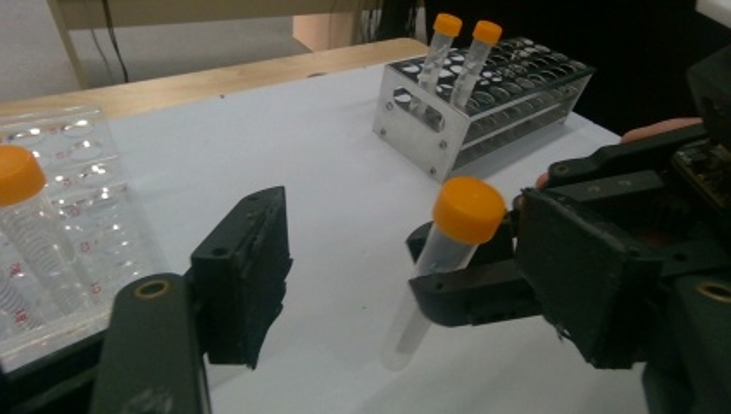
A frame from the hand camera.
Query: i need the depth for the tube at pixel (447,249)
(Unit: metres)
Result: 0.124
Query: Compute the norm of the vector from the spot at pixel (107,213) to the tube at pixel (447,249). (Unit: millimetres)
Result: 164
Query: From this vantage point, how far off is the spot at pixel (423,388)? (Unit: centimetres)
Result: 21.3
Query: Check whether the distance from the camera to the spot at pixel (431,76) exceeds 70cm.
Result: No.
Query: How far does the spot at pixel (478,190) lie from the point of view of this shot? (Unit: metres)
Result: 0.119
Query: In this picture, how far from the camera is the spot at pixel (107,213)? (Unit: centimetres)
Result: 18.2
